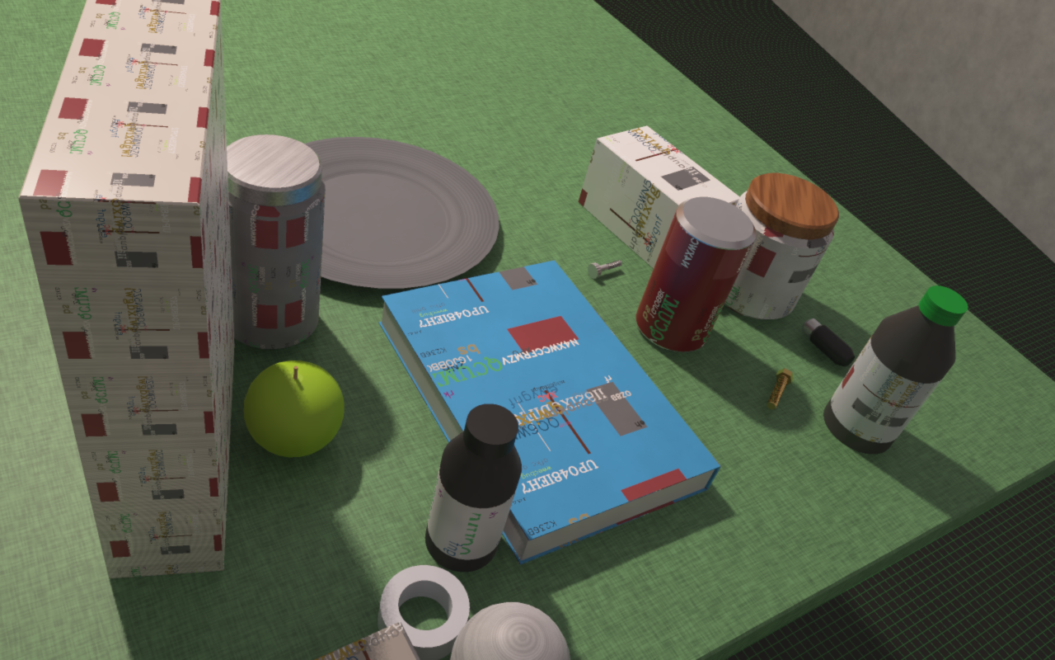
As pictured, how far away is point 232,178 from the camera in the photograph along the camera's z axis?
556 millimetres

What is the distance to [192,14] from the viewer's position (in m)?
0.45

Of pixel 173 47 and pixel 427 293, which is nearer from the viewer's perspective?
pixel 173 47

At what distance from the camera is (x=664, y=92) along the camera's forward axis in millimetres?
1102

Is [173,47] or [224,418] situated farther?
[224,418]

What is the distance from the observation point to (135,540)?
48.2 centimetres

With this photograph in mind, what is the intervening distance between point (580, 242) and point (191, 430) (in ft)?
1.57

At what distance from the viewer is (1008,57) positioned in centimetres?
286.8

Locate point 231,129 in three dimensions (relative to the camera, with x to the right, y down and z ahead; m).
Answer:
(-0.292, -0.198, 0.853)

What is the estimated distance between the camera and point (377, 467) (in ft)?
1.96

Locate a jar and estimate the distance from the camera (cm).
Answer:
(781, 243), 73.9 cm

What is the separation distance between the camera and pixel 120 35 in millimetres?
417

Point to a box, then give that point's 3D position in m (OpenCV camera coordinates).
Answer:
[644, 187], at (0.108, -0.132, 0.803)

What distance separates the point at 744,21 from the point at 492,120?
3129 millimetres

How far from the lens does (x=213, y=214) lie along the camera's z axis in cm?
42.2

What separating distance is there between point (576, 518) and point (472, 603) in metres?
0.09

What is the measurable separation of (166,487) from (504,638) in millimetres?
194

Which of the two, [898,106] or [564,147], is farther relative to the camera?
[898,106]

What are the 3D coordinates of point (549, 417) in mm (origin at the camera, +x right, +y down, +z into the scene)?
(16, 63, 624)
